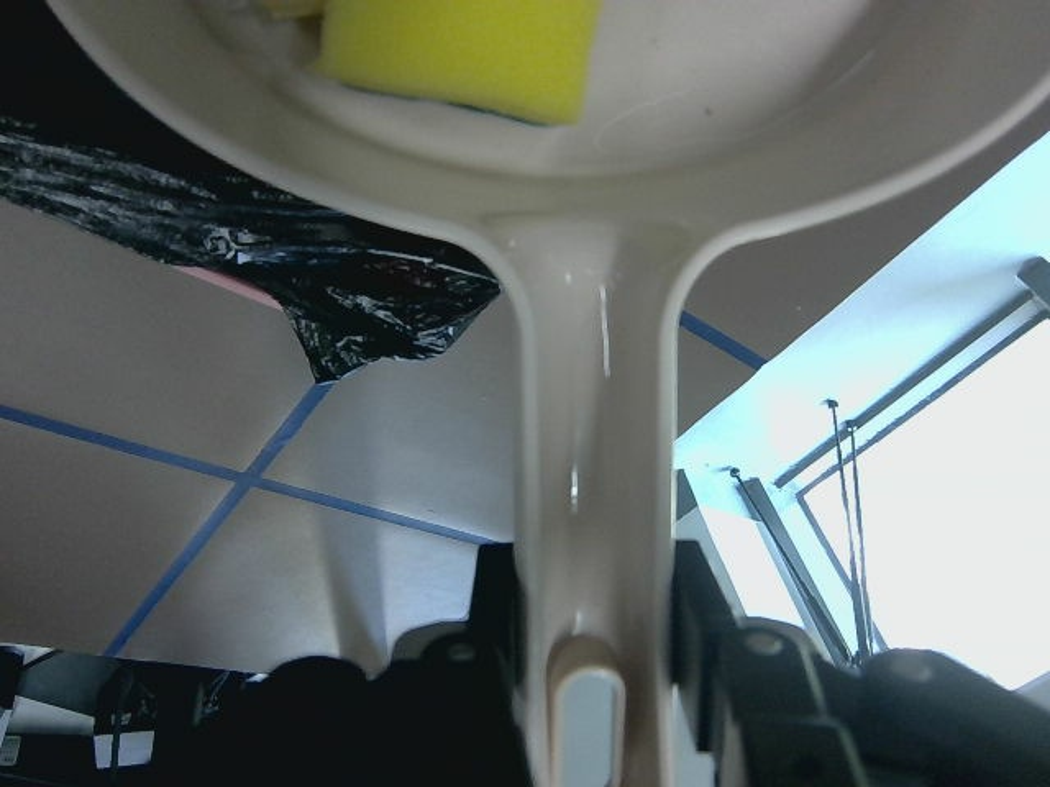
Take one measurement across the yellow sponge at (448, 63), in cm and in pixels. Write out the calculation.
Real size: about 6.2 cm
Edge pixels: (317, 63), (588, 63)
Apparent size = 588 - 317 = 271 px
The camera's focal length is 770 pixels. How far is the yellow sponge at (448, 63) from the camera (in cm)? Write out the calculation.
Distance = focal length * real size / apparent size = 770 * 6.2 / 271 = 17.6 cm
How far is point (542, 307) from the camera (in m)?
0.151
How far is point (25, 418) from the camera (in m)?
0.406
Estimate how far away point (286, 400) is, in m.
0.438
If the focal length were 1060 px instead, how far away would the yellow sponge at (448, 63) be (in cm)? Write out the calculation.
Distance = focal length * real size / apparent size = 1060 * 6.2 / 271 = 24.3 cm
